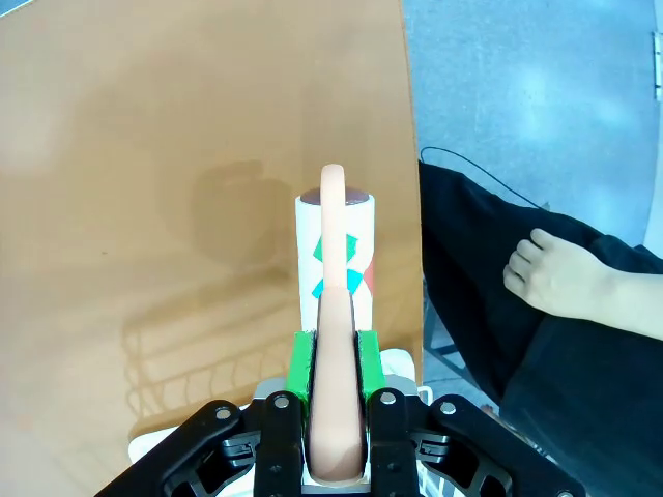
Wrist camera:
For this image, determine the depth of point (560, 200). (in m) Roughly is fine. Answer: Around 1.67 m.
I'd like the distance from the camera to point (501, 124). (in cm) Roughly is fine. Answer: I'd estimate 135 cm.
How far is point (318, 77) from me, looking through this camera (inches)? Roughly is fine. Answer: Maybe 10 in.
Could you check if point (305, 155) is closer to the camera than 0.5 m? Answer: yep
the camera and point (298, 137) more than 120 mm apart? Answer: yep
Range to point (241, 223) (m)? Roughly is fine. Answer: Close to 0.27 m.
